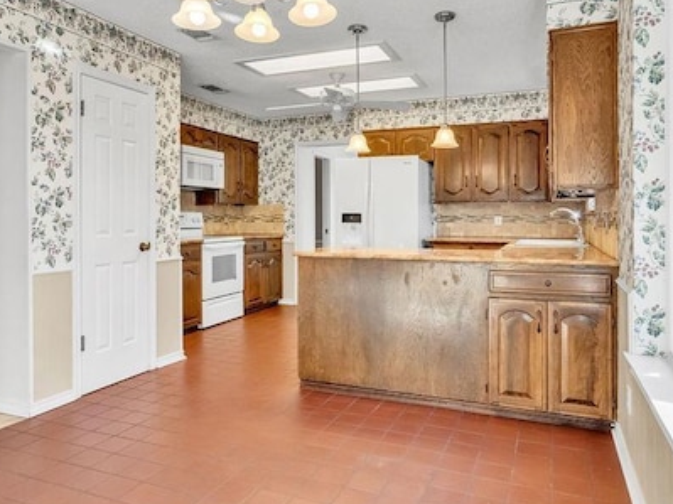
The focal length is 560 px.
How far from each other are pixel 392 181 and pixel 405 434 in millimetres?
3155

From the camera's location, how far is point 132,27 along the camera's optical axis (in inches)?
149

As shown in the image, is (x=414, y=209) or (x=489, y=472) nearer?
(x=489, y=472)

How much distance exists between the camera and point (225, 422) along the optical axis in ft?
10.1

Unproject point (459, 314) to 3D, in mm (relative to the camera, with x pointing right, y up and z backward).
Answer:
(716, -361, -3265)

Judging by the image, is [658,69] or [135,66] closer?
[658,69]

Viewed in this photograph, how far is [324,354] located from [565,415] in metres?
1.45

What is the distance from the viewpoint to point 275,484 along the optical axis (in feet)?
7.75

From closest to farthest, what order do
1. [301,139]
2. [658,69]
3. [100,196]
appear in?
1. [658,69]
2. [100,196]
3. [301,139]

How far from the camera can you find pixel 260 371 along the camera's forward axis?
4109 millimetres

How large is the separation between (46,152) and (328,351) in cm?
210

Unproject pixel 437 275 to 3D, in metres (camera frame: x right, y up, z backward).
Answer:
(0.60, -0.14, -3.32)

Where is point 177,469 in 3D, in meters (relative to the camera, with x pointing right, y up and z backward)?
(-0.71, -0.97, -2.50)

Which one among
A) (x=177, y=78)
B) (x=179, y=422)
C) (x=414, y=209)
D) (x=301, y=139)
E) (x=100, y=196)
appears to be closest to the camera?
(x=179, y=422)

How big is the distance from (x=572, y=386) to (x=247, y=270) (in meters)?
4.24

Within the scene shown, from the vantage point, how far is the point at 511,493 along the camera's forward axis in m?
2.31

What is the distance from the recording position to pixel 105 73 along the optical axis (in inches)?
144

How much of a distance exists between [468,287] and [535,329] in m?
0.43

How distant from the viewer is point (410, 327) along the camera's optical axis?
11.1 ft

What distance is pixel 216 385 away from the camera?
3.76 metres

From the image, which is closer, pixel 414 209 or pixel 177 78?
pixel 177 78

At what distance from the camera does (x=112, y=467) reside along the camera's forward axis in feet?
8.24

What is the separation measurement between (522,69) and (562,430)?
325cm
